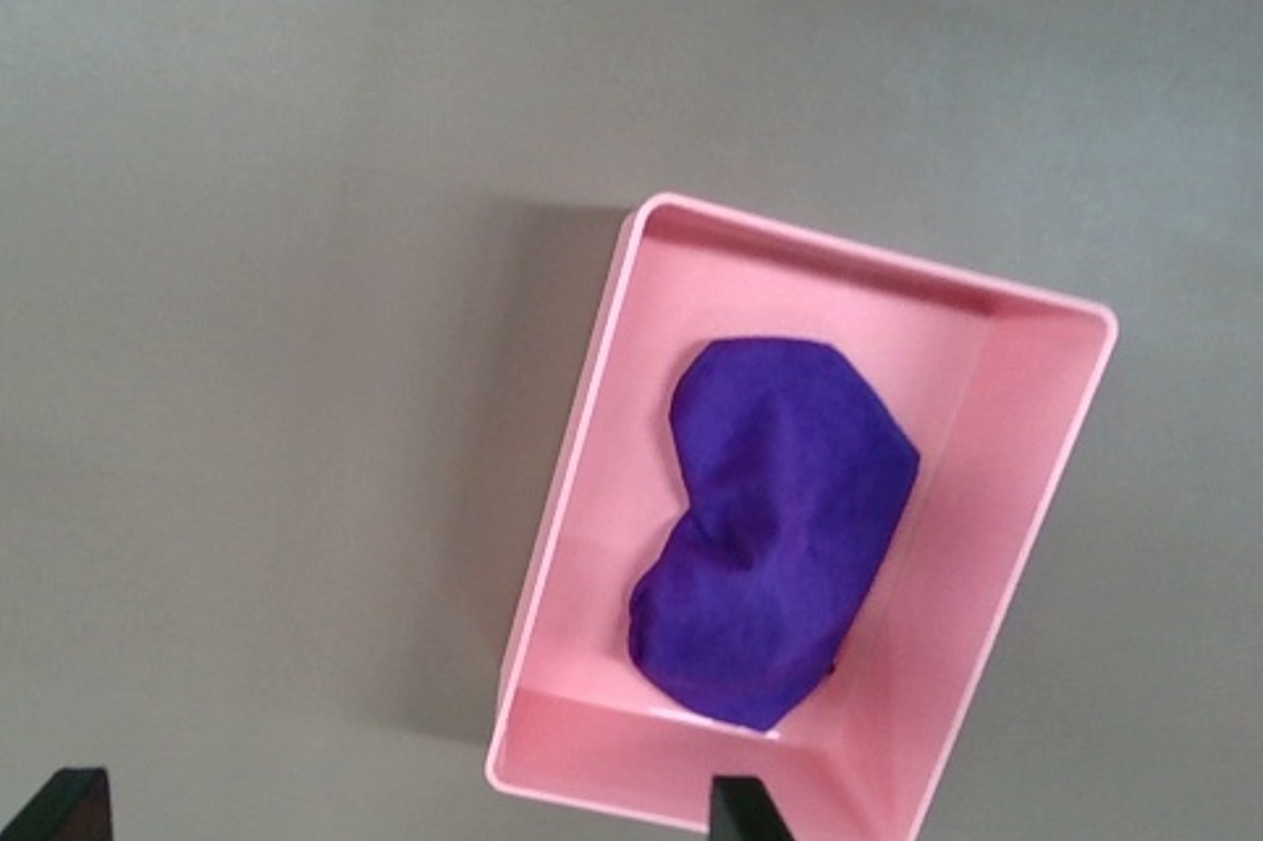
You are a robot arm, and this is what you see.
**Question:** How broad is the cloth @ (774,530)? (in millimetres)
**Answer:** 121 millimetres

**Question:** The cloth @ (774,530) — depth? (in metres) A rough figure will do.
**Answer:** 0.57 metres

